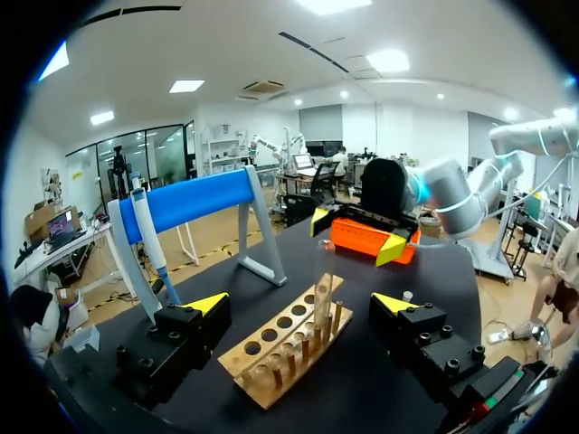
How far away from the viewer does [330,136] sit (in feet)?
18.258

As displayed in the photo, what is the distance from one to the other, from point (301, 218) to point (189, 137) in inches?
193.38

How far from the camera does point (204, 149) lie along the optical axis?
402.8 cm

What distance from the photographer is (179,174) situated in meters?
4.824

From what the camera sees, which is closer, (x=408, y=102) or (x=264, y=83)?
(x=264, y=83)

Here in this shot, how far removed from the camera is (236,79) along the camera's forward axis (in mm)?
2689

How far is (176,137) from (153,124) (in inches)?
36.79

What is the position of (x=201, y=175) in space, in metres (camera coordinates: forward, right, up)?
(4.344, -2.501, 1.302)

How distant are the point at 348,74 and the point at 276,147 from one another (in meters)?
2.147

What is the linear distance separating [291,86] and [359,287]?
14.700 feet

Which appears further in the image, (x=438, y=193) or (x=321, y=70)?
(x=321, y=70)

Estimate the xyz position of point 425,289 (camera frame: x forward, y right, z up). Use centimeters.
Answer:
(38.1, 31.2, -15.6)

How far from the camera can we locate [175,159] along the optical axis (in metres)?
4.612

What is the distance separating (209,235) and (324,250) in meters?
2.663

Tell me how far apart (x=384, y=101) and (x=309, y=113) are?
263.0cm

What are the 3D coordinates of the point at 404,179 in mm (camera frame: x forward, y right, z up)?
(241, 152, 68)

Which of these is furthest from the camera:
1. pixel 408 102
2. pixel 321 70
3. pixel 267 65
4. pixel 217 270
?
pixel 408 102

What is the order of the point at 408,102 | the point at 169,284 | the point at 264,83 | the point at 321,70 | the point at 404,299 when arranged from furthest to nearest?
the point at 408,102, the point at 264,83, the point at 321,70, the point at 404,299, the point at 169,284

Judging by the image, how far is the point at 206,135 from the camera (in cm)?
390.3

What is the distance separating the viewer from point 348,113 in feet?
15.779

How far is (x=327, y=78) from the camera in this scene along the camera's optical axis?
2.983 m

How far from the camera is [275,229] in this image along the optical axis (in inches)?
103.49
